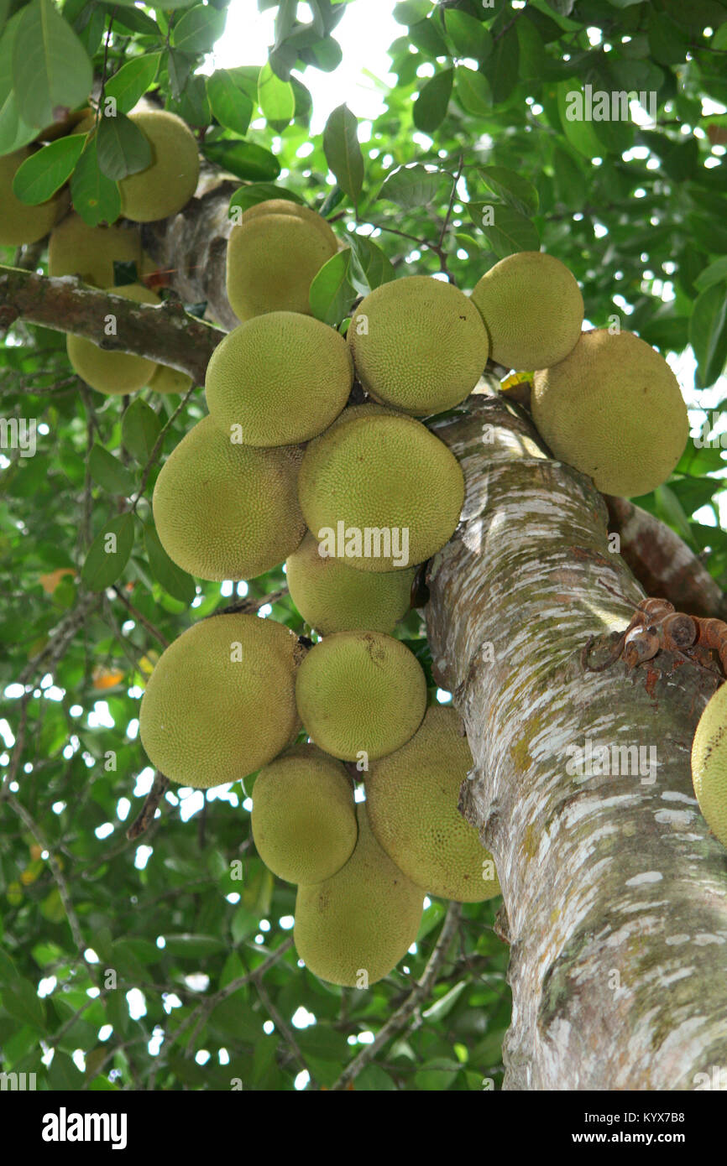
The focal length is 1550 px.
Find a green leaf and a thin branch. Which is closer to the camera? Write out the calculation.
Green leaf: pixel (344, 152), depth: about 242.9 cm
Thin branch: pixel (407, 1003), depth: about 300.4 cm
Depths: 242.9 < 300.4
Answer: green leaf
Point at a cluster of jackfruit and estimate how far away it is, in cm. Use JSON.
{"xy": [344, 596], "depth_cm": 245.6}
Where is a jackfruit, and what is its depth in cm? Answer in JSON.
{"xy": [430, 812], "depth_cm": 234.1}
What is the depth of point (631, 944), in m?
1.536
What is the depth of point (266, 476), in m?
2.371
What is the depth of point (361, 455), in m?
2.221
